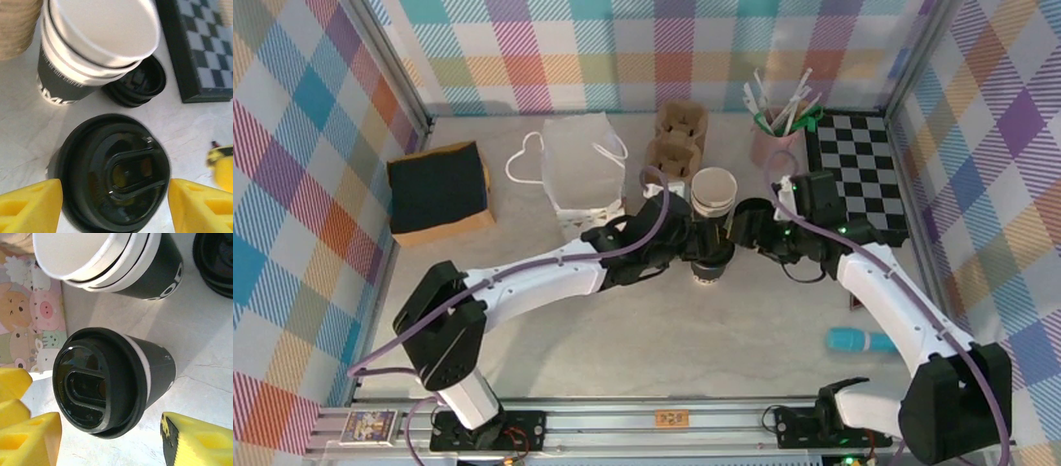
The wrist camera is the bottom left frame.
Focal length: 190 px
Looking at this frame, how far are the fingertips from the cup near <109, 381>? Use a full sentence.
The Euclidean distance from the gripper fingertips to the cup near <109, 381> is 36 mm.
